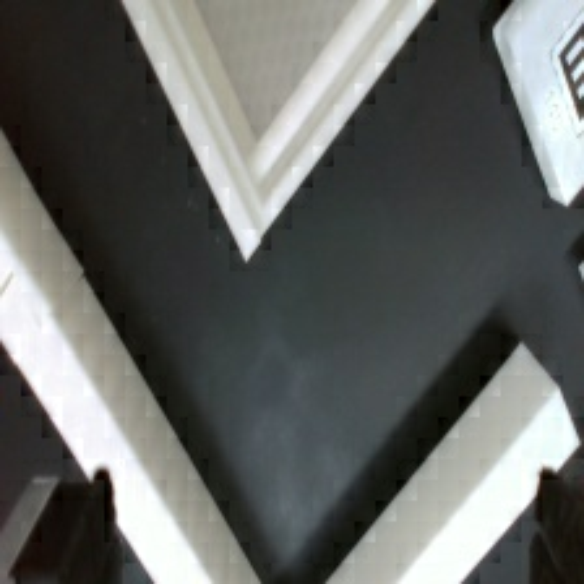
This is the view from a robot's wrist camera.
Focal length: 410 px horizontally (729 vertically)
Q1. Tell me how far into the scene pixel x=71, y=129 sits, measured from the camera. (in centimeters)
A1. The camera is 18.2 centimeters from pixel x=71, y=129.

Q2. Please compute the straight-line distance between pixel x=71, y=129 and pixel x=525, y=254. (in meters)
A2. My estimate is 0.212 meters.

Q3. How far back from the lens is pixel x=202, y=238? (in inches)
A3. Looks like 7.5 inches.

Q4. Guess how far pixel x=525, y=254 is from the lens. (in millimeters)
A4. Depth: 199 millimeters.

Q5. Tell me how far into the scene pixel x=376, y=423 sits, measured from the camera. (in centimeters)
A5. It's 21.1 centimeters away.

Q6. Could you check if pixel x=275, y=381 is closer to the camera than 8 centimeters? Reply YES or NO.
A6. NO

